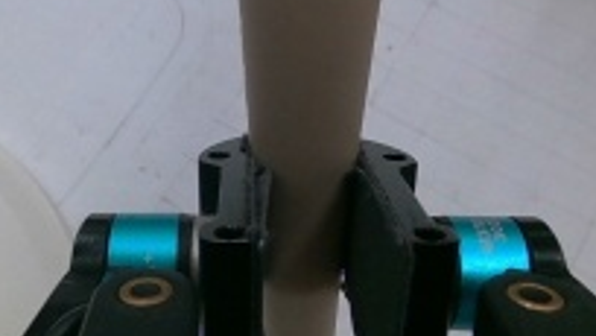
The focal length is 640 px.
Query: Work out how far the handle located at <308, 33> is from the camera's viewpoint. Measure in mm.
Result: About 76 mm.
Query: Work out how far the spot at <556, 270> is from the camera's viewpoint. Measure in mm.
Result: About 84 mm.
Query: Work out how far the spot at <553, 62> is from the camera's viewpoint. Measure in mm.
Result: About 276 mm.
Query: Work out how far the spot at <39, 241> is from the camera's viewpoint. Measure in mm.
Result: About 221 mm.
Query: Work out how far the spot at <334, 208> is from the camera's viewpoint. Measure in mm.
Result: About 99 mm.
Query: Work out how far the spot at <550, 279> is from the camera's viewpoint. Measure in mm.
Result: About 77 mm.
